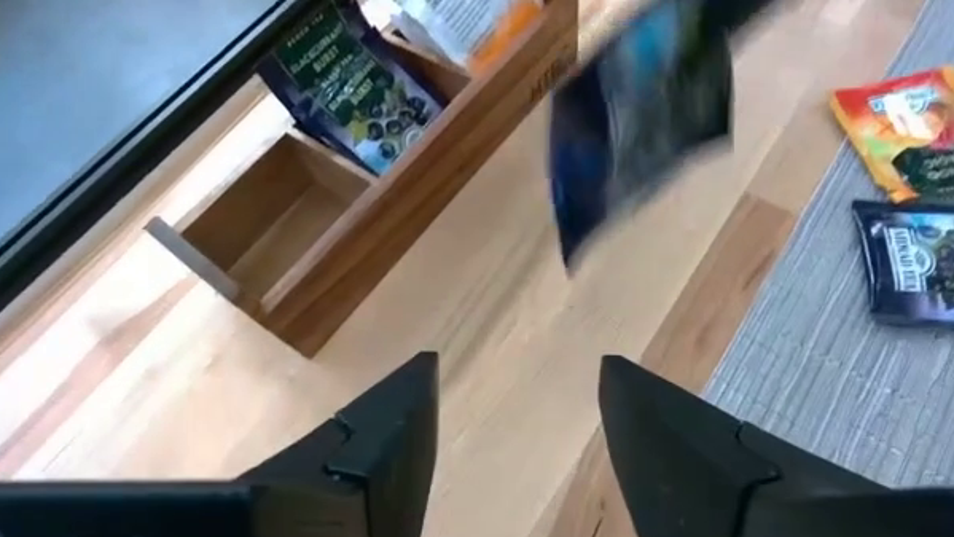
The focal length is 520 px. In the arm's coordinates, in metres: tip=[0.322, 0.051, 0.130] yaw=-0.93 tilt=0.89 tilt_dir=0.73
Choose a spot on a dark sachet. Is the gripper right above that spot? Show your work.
Dark sachet: at (922, 239)
Spot straight below the gripper: (541, 487)
Gap right in the image ≈ 0.179 m
Gap up in the image ≈ 0.099 m
Image right, in the arm's axes = (cos(yaw), sin(yaw)) = (cos(-0.93), sin(-0.93)) = (0.598, -0.802)
Image up, in the arm's axes = (-sin(yaw), cos(yaw)) = (0.802, 0.598)
Move = gap right × image right + gap up × image up = 0.179 × (0.598, -0.802) + 0.099 × (0.802, 0.598) = (0.186, -0.084) m
Goal = tip + move = (0.322, 0.051) + (0.186, -0.084) = (0.508, -0.033) m
Length of the move = √(0.186² + (-0.084)²) = 0.204 m
Lined up (within 0.02 m)? 0.204 ≥ 0.02, so no
